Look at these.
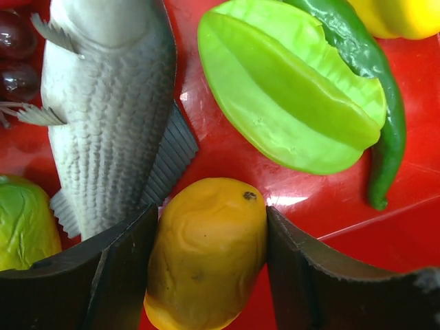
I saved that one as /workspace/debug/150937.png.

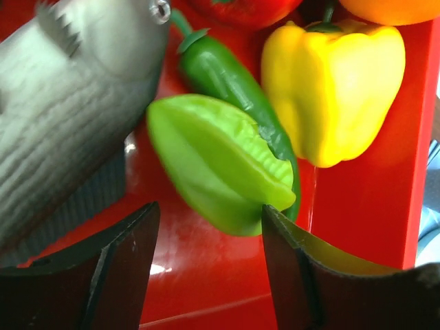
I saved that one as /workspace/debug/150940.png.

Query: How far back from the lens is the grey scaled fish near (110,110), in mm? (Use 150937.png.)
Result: 122 mm
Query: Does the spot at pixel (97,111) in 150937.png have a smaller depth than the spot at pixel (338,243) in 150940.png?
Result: yes
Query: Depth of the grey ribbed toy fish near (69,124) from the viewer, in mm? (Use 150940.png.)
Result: 107 mm
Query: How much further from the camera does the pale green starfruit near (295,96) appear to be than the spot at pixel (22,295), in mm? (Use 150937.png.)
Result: 65 mm
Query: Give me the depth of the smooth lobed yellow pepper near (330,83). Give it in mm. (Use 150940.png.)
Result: 140 mm
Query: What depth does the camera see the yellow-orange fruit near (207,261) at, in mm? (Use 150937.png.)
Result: 104 mm
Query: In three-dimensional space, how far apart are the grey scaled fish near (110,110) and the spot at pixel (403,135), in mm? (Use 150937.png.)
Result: 148 mm
